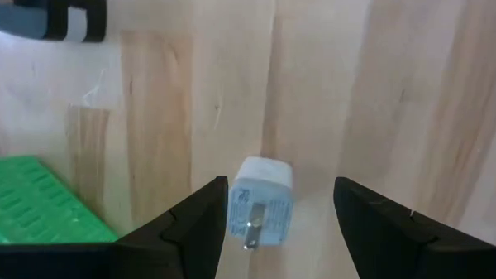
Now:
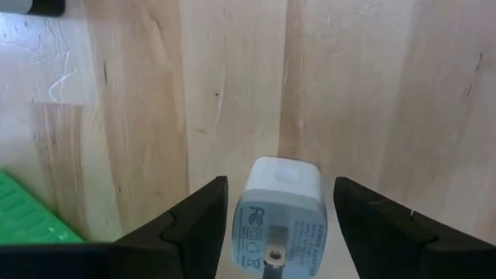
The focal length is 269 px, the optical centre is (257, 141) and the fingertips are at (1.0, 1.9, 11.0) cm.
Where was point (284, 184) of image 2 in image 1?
[265, 176]
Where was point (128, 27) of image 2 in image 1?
[152, 54]
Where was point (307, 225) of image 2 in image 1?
[278, 203]
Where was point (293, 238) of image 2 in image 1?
[268, 213]
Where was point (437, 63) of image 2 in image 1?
[374, 94]
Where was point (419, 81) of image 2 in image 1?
[362, 106]
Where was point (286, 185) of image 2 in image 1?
[266, 176]
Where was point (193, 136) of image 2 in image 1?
[195, 137]
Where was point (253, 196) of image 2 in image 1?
[242, 183]
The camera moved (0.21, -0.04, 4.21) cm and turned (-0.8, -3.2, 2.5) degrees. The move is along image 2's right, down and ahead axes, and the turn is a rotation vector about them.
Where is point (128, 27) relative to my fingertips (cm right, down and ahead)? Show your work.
In image 1: (152, 54)
Lens distortion: small
With the camera's turn undone = (152, 54) rotated by (0.8, 3.2, -2.5) degrees = (165, 56)
Shift in x = 165 - 128 = 37 px
Pixels from centre = 165 - 257 = -92 px
Depth = (focal length * move right - pixels from centre * move ahead) / shift = (269 * 0.21 - (-92) * 4.21) / 37 = (56.49 - (-387.32)) / 37 = 443.81 / 37 = 12.0 cm
Right of the camera = (x - centre x) * depth / focal length = (128 - 257) * 12.0 / 269 = -5.8 cm
Down from the camera = (y - centre y) * depth / focal length = (27 - 141) * 12.0 / 269 = -5.1 cm
Offset = (right, down, depth) - fingertips = (-5.8, -5.1, 12.0) - (1.0, 1.9, 11.0) = (-6.8, -7.0, 1.0) cm
Would the fingertips close on that exact spot? no
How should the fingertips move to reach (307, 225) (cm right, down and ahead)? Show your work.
In image 1: (278, 203)
Lens distortion: small
With the camera's turn undone = (278, 203) rotated by (0.8, 3.2, -2.5) degrees = (296, 198)
Shift in y = 198 - 225 = -27 px
Pixels from centre = 198 - 141 = 57 px
Depth = (focal length * move down - pixels from centre * move ahead) / shift = (269 * (-0.04) - 57 * 4.21) / (-27) = (-10.76 - 239.97) / (-27) = -250.73 / (-27) = 9.3 cm
Right of the camera = (x - centre x) * depth / focal length = (307 - 257) * 9.3 / 269 = 1.7 cm
Down from the camera = (y - centre y) * depth / focal length = (225 - 141) * 9.3 / 269 = 2.9 cm
Offset = (right, down, depth) - fingertips = (1.7, 2.9, 9.3) - (1.0, 1.9, 11.0) = (0.7, 1.0, -1.7) cm
Would the fingertips close on that exact spot? yes
